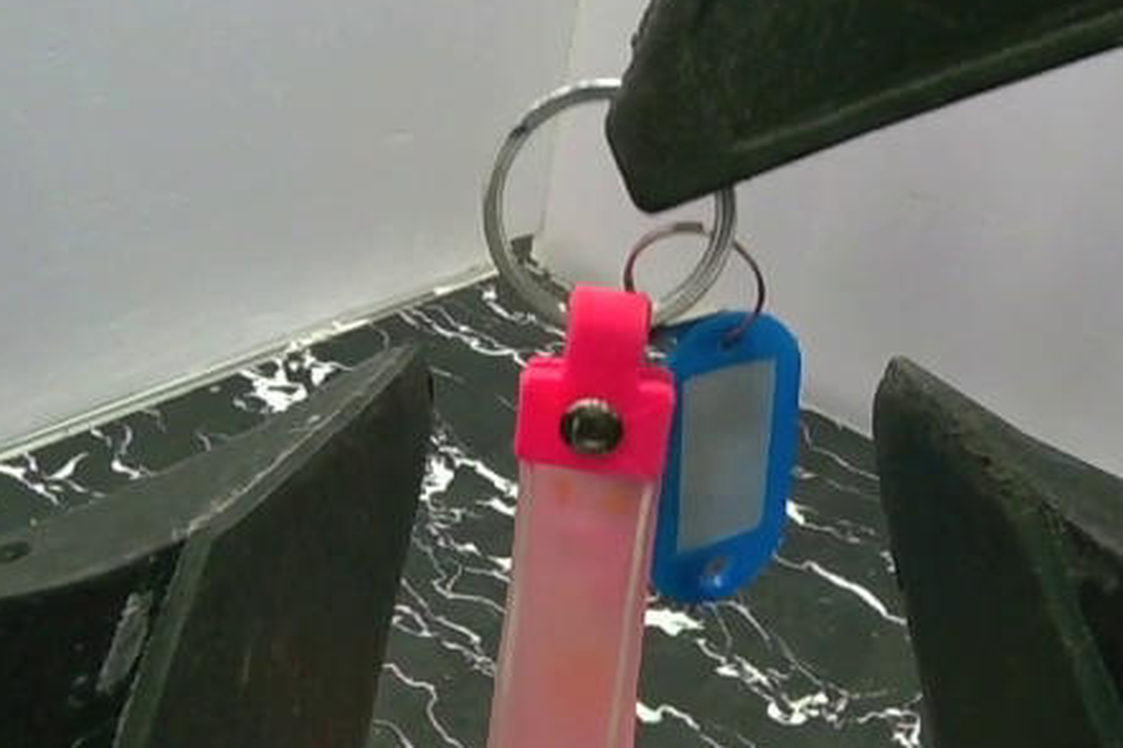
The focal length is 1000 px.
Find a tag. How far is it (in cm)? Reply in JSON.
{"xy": [736, 363], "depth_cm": 12.9}
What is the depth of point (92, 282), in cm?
52.9
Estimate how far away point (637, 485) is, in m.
0.112
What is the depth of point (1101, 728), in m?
0.073
